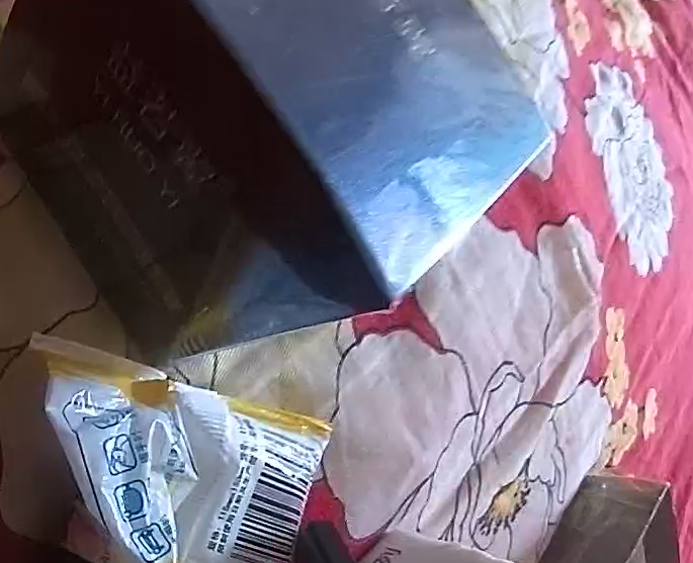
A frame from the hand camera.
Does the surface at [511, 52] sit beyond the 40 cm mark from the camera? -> Nope.
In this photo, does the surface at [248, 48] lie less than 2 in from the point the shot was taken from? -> Nope.
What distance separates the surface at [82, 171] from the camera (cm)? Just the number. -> 10.2
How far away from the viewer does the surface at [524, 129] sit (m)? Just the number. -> 0.117
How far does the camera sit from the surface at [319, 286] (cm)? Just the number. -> 8.5
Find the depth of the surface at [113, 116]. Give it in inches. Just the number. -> 3.5
